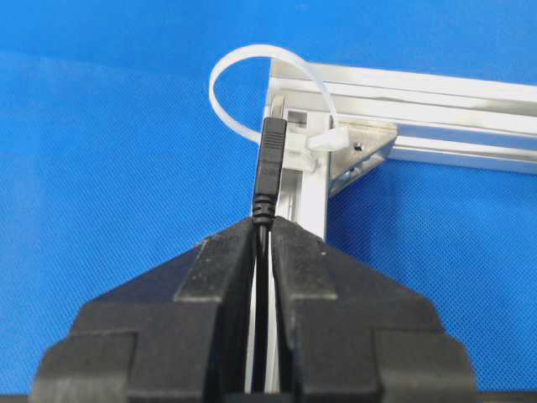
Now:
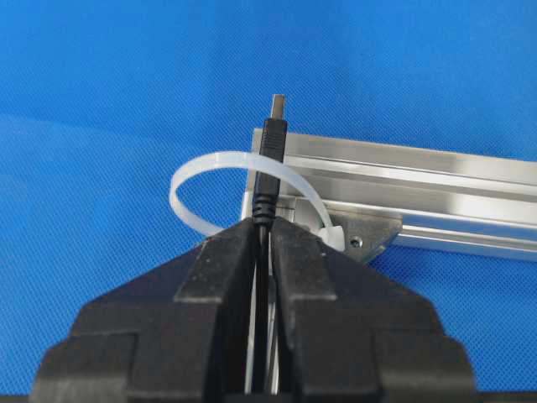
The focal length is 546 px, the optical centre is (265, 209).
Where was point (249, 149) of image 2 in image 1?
[268, 86]
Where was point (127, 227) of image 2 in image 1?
[166, 147]
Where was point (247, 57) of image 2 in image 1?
[266, 12]
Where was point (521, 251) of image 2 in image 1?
[503, 162]
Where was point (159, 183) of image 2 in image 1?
[192, 112]
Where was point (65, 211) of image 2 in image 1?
[113, 134]
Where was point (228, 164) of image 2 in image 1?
[257, 53]
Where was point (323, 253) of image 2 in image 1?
on the gripper
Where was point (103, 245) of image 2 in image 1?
[146, 161]
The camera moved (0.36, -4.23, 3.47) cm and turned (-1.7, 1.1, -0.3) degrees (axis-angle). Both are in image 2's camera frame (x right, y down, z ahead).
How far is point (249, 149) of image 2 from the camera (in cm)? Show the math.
Match in image 1: (268, 86)
Lens distortion: small
Without the rotation = (268, 86) rotated by (1.7, -1.1, 0.3) degrees = (258, 69)
Parallax in y = 69 − 149 = -80 px
Pixels from centre = 69 − 209 = -140 px
Depth = (focal length × move down − pixels from centre × move ahead) / parallax = (546 × (-4.23) − (-140) × 3.47) / (-80) = (-2309.58 − (-485.8)) / (-80) = -1823.78 / (-80) = 22.8 cm
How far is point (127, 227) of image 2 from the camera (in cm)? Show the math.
Match in image 1: (166, 147)
Lens distortion: small
Without the rotation = (166, 147) rotated by (1.7, -1.1, 0.3) degrees = (155, 130)
Parallax in y = 130 − 227 = -97 px
Pixels from centre = 130 − 209 = -79 px
Depth = (focal length × move down − pixels from centre × move ahead) / parallax = (546 × (-4.23) − (-79) × 3.47) / (-97) = (-2309.58 − (-274.13)) / (-97) = -2035.45 / (-97) = 21.0 cm
